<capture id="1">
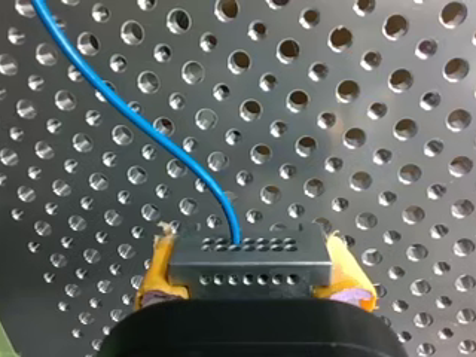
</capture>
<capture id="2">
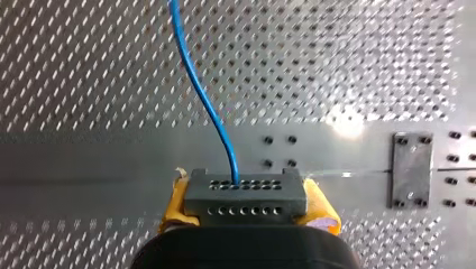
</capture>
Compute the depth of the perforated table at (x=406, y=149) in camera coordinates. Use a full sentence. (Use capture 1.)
Along the camera's viewing axis, the perforated table at (x=406, y=149) is 18.7 cm out.

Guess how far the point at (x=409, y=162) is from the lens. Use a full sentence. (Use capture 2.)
The point at (x=409, y=162) sits 43.5 cm from the camera.

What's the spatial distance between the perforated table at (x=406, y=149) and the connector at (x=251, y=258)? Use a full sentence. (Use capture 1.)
The distance from the perforated table at (x=406, y=149) to the connector at (x=251, y=258) is 10.6 cm.

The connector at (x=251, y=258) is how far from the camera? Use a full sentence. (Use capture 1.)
By my estimate, the connector at (x=251, y=258) is 11.1 cm from the camera.

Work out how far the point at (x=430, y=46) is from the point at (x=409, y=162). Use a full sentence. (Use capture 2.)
Between the point at (x=430, y=46) and the point at (x=409, y=162), the distance is 14.6 cm.

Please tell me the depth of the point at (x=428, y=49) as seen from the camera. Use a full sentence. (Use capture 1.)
Along the camera's viewing axis, the point at (x=428, y=49) is 17.3 cm out.

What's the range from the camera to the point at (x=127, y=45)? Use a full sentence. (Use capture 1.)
Measured from the camera, the point at (x=127, y=45) is 18.6 cm away.

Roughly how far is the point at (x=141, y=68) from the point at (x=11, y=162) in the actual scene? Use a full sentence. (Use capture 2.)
The actual distance between the point at (x=141, y=68) and the point at (x=11, y=162) is close to 20.0 cm.

